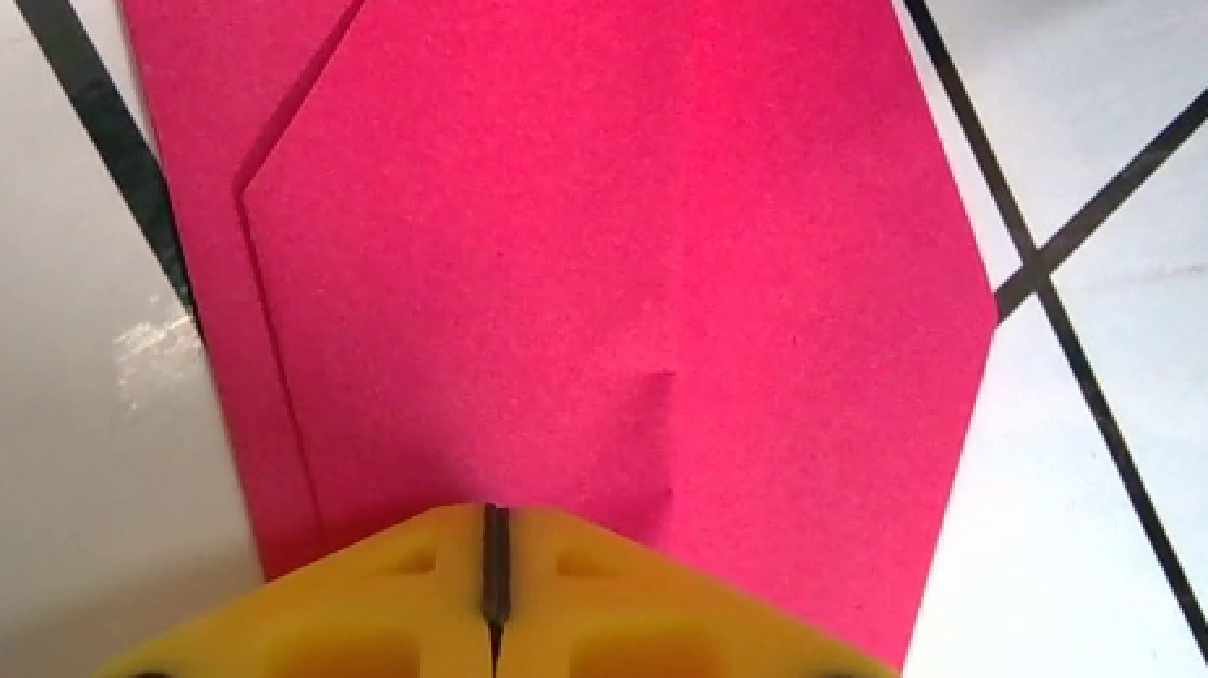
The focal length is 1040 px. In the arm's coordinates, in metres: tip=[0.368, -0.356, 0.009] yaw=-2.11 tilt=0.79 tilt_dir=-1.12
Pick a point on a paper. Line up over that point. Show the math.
Paper: at (598, 238)
Spot straight below the gripper: (477, 555)
Error right in the image ≈ 0.014 m
Error up in the image ≈ 0.031 m
Image right, in the arm's axes = (cos(yaw), sin(yaw)) = (cos(-2.11), sin(-2.11)) = (-0.513, -0.858)
Image up, in the arm's axes = (-sin(yaw), cos(yaw)) = (0.858, -0.513)
Move = error right × image right + error up × image up = 0.014 × (-0.513, -0.858) + 0.031 × (0.858, -0.513) = (0.019, -0.028) m
Target = tip + move = (0.368, -0.356) + (0.019, -0.028) = (0.387, -0.384) m
Distance to move = √(0.019² + (-0.028)²) = 0.034 m
Lined up already (within 0.02 m)? 0.034 ≥ 0.02, so no
